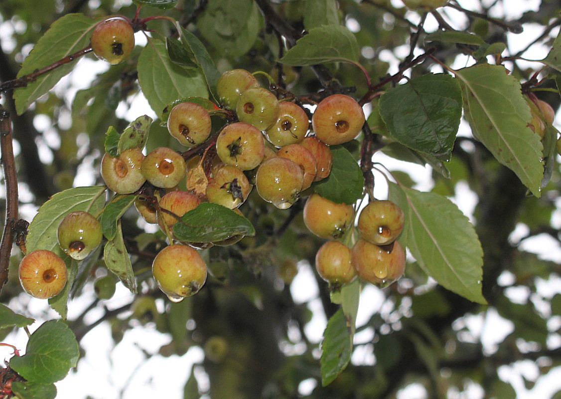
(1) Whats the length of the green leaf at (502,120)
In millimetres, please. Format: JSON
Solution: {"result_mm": 70}
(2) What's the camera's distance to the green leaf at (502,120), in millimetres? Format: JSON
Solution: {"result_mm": 377}
